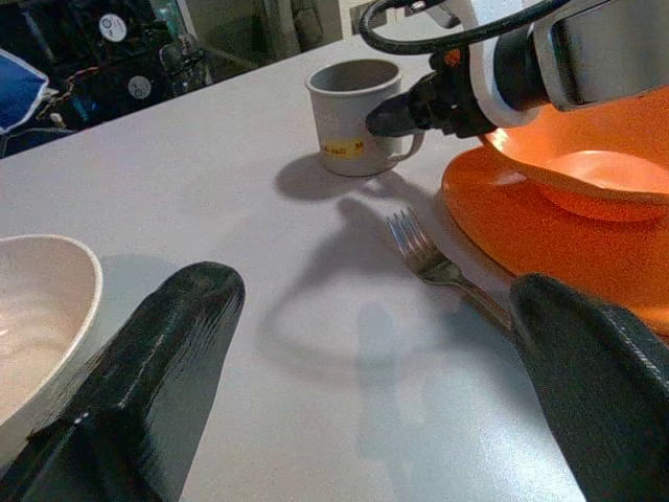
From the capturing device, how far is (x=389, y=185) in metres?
0.347

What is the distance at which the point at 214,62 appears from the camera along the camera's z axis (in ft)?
2.612

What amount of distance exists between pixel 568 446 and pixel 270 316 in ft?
0.650

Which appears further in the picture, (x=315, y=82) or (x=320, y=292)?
(x=315, y=82)

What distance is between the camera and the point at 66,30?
77.1 centimetres

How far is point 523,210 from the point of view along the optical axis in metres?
0.287

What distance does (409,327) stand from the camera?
23.8 cm

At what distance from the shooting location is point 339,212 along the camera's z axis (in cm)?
32.9

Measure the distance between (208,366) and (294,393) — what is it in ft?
0.474

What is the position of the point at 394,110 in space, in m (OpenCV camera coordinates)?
(0.039, -0.100, 0.306)

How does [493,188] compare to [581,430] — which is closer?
[581,430]

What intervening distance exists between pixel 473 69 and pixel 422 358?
15.7 cm

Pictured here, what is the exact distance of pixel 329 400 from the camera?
21.1cm

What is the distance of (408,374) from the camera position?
21.5 cm

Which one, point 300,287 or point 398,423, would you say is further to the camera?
point 300,287

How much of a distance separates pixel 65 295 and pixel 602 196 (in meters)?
0.307

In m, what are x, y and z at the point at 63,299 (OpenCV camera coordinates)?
(-0.163, 0.030, 0.247)
